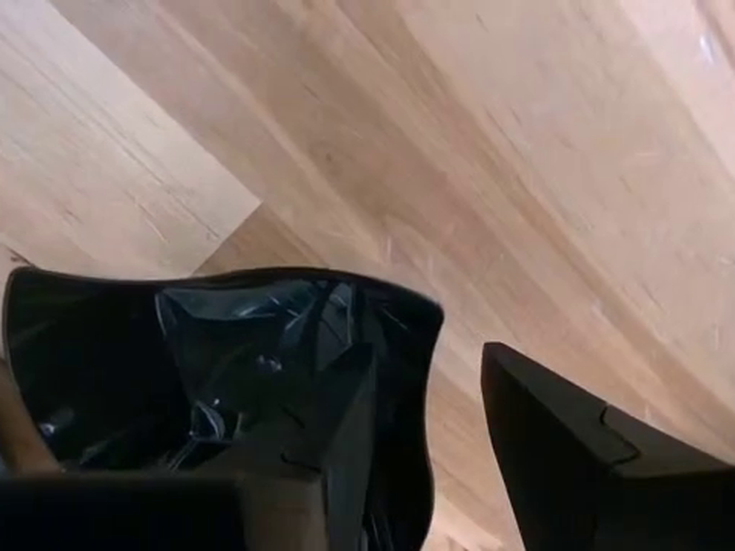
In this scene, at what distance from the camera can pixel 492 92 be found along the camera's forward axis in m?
0.111

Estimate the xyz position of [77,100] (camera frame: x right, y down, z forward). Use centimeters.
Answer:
(-6.6, -4.0, 11.4)

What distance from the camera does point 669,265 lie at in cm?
12.7

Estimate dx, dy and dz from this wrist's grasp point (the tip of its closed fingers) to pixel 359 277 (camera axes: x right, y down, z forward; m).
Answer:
(-0.017, -0.018, 0.020)

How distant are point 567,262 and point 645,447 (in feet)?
0.244

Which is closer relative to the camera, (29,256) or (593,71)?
(593,71)

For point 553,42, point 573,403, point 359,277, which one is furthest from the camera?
point 359,277

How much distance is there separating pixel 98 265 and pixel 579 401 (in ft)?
0.392

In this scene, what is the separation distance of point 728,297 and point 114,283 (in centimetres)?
16.3

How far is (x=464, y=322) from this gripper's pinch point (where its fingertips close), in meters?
0.031

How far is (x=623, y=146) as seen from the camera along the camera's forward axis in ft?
0.376

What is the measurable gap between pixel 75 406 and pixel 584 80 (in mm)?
144

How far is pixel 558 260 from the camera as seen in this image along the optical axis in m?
0.127

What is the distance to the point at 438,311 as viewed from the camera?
135mm

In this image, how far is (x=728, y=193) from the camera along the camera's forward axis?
0.119 m

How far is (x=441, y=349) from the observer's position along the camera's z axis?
0.140 meters

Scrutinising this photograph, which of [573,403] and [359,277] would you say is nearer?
[573,403]

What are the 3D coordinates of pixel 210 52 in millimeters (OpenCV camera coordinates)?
(-34, -49, 110)

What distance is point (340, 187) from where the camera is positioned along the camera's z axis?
0.399 ft

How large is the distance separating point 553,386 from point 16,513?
7.0 centimetres

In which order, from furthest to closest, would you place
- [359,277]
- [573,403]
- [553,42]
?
[359,277], [553,42], [573,403]

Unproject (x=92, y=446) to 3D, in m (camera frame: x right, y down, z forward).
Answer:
(-0.070, 0.043, 0.128)

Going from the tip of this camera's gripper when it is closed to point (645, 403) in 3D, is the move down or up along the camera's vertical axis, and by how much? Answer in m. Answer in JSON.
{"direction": "down", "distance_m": 0.020}

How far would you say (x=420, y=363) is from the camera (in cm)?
13.1

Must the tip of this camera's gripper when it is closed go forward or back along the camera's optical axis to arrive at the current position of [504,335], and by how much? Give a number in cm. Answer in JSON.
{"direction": "forward", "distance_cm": 2.9}

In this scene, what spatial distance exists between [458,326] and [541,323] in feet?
0.075

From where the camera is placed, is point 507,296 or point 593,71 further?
point 507,296
